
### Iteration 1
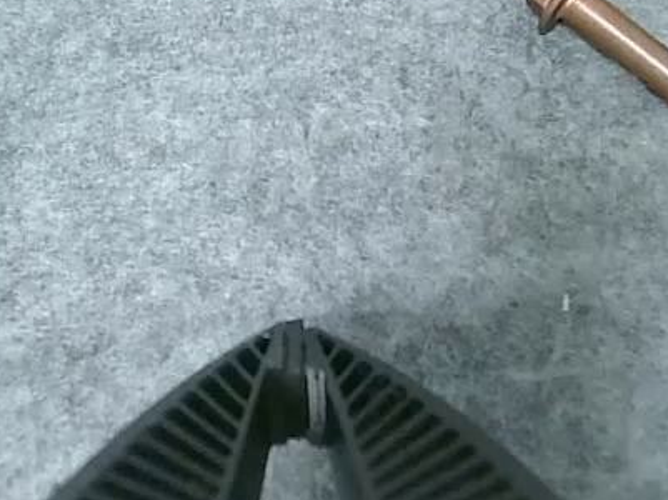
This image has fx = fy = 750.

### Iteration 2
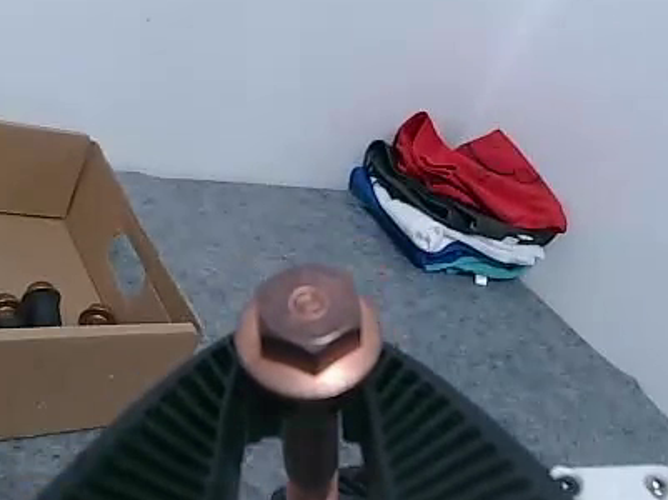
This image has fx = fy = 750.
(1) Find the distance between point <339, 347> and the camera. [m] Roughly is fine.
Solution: The distance between the lens and point <339, 347> is 0.11 meters.
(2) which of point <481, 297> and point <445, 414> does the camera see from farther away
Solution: In this photo, of point <481, 297> and point <445, 414>, the more distant one is point <481, 297>.
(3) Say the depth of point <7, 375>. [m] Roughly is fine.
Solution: In camera coordinates, point <7, 375> has a depth of 0.33 meters.
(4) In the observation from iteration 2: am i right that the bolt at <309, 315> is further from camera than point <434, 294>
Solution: No.
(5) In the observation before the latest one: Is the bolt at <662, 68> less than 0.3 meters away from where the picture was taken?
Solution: Yes.
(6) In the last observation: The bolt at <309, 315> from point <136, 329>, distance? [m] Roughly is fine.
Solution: The distance separating the bolt at <309, 315> and point <136, 329> is roughly 0.26 meters.
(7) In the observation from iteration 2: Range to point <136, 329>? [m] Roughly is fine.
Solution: From the lens, point <136, 329> is about 0.36 meters away.
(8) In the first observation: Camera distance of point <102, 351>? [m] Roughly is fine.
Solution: Point <102, 351> is at a depth of 0.16 meters.
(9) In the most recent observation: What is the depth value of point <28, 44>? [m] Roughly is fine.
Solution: The camera is separated from point <28, 44> by 0.52 meters.
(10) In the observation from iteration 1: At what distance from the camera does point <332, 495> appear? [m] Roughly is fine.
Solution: The depth of point <332, 495> is 0.15 meters.
